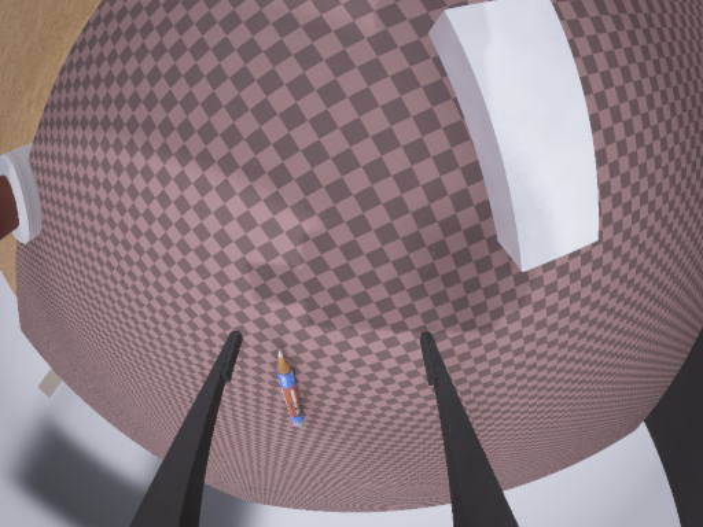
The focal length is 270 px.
Could you estimate how far the block at (525, 124) is from the camera?
Answer: Approximately 2.6 inches.
What depth does the camera see the pen at (290, 390) at?
Answer: Approximately 6.8 inches.
How far off is the spot at (234, 50) from whoever took this picture?
Answer: Approximately 3.1 inches.
